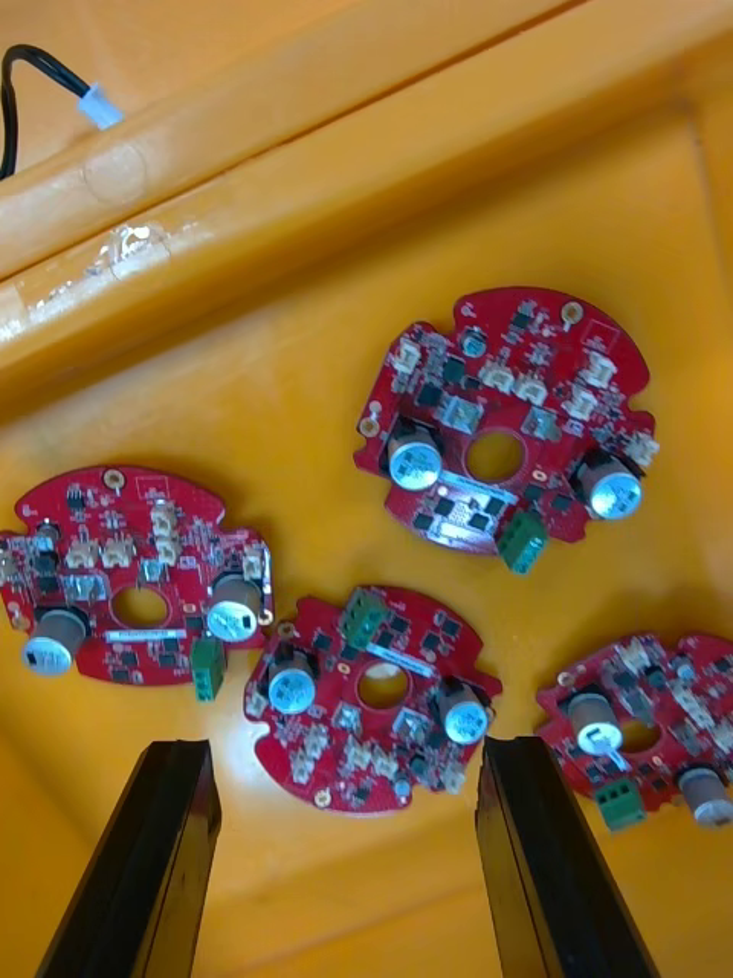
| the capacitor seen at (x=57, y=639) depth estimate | 19 centimetres |
